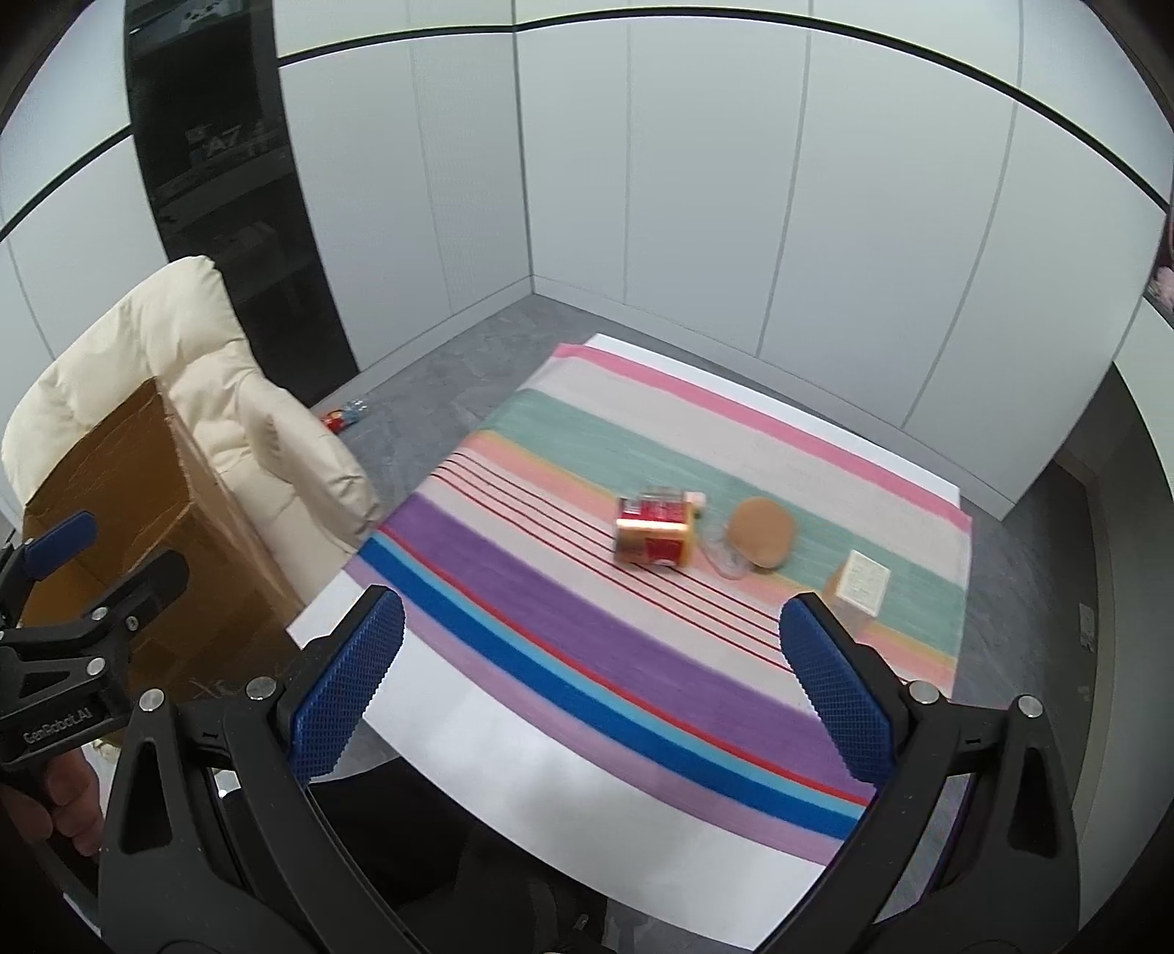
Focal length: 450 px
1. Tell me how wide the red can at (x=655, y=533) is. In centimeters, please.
approx. 6.1 cm
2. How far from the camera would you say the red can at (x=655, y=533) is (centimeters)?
approx. 34.6 cm
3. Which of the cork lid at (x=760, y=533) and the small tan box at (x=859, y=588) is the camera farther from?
the cork lid
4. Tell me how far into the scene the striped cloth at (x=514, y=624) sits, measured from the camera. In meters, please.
approx. 0.345 m
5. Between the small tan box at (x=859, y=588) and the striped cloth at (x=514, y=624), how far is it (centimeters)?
approx. 27.9 cm
